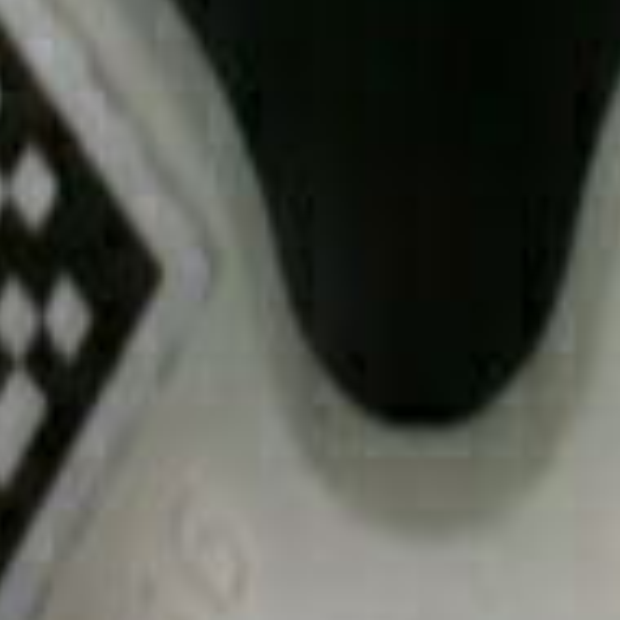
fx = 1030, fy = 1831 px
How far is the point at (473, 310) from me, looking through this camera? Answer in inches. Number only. 4.3
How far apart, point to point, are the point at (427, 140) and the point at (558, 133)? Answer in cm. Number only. 1.4
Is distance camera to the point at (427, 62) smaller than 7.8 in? yes
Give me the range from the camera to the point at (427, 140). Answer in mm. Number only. 106
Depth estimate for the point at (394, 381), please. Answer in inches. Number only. 4.4
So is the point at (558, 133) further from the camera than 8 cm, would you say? yes
